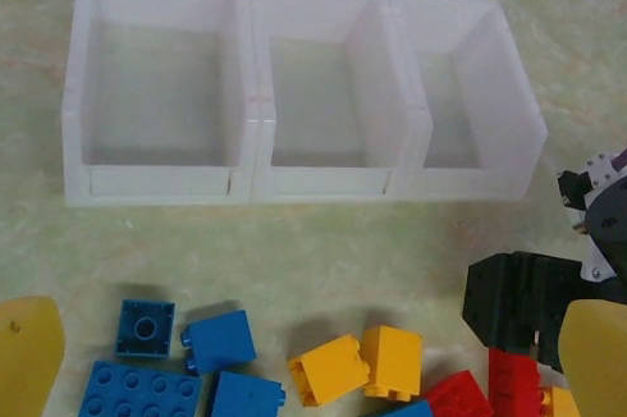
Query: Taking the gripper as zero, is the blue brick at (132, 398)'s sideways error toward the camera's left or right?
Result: left
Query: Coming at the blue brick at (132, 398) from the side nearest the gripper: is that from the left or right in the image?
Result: right
